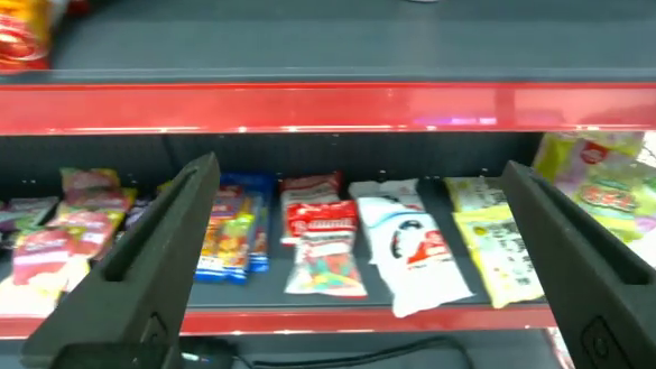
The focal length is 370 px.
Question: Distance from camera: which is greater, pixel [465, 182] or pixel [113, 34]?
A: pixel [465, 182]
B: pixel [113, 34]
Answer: A

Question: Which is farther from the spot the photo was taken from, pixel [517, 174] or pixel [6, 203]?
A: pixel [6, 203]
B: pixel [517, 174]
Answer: A

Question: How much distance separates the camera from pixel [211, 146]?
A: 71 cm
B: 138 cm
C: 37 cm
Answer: A

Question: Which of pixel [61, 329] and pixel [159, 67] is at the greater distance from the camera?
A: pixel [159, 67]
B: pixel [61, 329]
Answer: A

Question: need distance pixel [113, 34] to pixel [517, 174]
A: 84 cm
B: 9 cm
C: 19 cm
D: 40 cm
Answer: D

